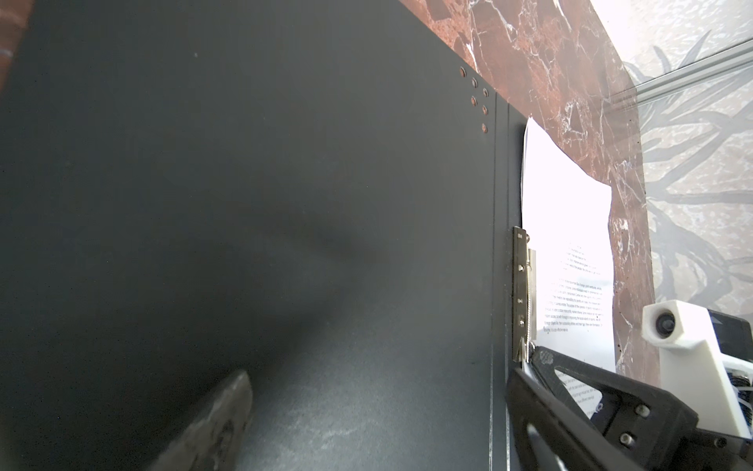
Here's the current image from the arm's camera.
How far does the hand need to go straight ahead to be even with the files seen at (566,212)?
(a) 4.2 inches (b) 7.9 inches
b
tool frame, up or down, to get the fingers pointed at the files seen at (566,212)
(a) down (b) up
a
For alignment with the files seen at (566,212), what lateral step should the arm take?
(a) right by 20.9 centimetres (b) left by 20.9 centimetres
a
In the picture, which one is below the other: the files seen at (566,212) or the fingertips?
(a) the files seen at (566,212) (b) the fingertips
b
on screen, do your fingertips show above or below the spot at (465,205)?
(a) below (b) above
a
